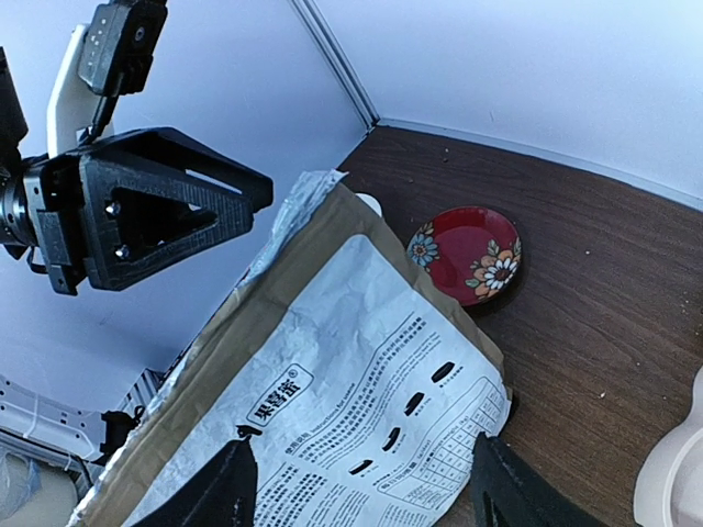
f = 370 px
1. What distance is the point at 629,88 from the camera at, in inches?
Around 13.6 inches.
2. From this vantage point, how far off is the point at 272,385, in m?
Its depth is about 0.181 meters.
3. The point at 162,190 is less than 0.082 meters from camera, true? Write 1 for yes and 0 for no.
0
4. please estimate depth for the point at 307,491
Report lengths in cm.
Around 20.7 centimeters.
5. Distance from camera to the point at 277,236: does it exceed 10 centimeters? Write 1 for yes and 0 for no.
1
